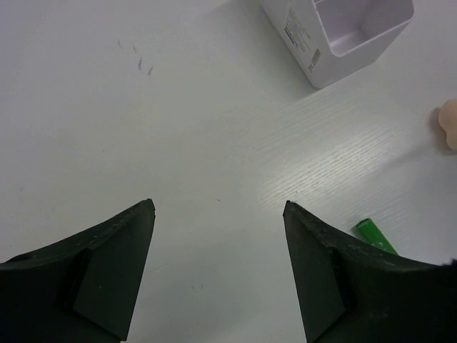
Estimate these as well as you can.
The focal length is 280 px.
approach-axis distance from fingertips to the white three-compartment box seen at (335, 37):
26 cm
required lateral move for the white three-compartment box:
right
